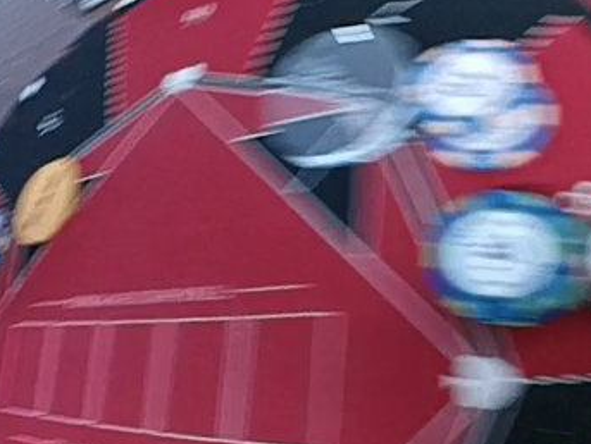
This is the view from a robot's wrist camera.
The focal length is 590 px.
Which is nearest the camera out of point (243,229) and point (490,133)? Point (490,133)
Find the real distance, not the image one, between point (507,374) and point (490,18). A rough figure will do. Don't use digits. Thirteen centimetres
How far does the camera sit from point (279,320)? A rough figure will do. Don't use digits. Twenty centimetres
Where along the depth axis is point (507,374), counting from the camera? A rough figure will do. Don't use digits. Sixteen centimetres
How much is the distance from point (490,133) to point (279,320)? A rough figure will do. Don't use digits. Ten centimetres
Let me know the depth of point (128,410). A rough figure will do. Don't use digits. Twenty-two centimetres
